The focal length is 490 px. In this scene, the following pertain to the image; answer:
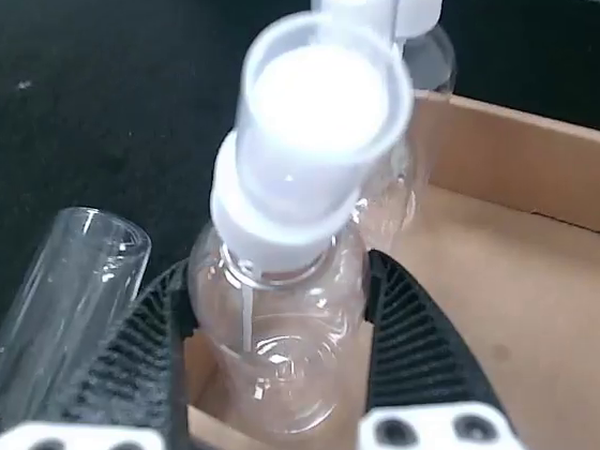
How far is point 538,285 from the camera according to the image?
0.710 ft

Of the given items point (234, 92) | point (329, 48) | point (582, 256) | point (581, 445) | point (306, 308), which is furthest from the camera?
point (234, 92)

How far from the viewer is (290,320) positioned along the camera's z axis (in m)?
0.11

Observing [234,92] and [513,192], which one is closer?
[513,192]

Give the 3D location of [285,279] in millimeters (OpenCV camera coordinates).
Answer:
(-3, 12, 104)

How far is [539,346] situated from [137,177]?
0.703 feet

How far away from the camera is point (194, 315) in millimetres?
116

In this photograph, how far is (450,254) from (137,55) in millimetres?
248

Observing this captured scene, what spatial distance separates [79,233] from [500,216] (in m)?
0.21

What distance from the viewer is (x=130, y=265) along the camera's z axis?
224mm

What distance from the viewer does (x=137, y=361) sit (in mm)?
95

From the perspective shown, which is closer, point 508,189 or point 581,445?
point 581,445

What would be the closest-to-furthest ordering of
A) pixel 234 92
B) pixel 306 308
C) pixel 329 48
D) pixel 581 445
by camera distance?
pixel 329 48 < pixel 306 308 < pixel 581 445 < pixel 234 92

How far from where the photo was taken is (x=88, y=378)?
0.09m

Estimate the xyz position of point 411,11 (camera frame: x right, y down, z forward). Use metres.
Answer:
(0.034, -0.065, 0.148)

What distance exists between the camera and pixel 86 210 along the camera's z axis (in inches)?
9.93

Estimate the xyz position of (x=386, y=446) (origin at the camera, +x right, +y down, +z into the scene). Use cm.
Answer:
(1.3, 3.4, 7.7)

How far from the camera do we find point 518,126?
205mm

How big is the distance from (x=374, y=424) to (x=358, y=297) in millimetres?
43

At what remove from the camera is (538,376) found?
19.5 centimetres

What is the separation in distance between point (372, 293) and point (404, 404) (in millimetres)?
38

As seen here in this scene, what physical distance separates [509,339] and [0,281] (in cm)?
23.7

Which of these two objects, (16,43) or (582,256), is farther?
(16,43)
